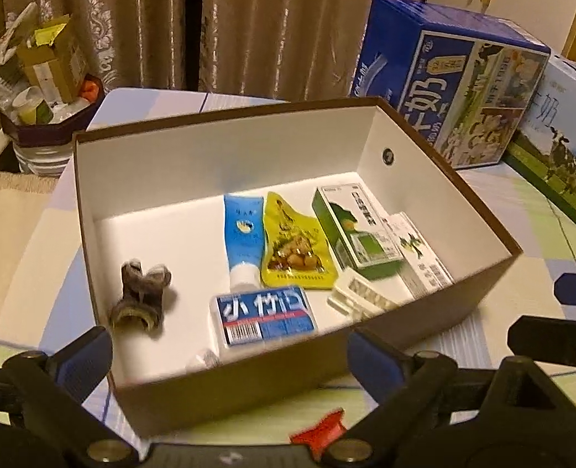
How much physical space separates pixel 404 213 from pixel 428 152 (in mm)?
84

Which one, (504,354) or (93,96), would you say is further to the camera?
(93,96)

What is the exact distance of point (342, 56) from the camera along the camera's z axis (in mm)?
1440

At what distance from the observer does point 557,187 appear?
1.915 feet

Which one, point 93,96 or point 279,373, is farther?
point 93,96

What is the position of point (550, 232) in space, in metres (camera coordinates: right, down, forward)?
(0.413, -0.002, 0.549)

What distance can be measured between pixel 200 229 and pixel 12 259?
49.5 centimetres

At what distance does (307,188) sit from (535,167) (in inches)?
16.42

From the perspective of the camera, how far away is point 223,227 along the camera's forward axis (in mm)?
441

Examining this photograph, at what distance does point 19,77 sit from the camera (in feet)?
2.814

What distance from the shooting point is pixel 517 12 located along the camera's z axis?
0.713 metres

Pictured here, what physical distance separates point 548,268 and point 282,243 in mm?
384

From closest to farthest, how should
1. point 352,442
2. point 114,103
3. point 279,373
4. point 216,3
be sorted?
1. point 352,442
2. point 279,373
3. point 114,103
4. point 216,3

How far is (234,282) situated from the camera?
37.2 centimetres

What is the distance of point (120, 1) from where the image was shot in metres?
1.282

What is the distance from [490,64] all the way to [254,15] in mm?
1115

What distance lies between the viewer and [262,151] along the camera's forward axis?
17.52 inches

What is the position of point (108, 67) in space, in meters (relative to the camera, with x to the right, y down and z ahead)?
(-0.735, -0.704, 1.506)

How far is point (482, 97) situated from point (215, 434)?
50.8 centimetres

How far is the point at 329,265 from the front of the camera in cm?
41.6

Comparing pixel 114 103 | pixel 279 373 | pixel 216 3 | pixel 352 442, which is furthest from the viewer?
pixel 216 3

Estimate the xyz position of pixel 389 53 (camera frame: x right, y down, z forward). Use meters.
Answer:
(0.122, -0.205, 0.433)

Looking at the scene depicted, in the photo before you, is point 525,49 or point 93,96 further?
point 93,96
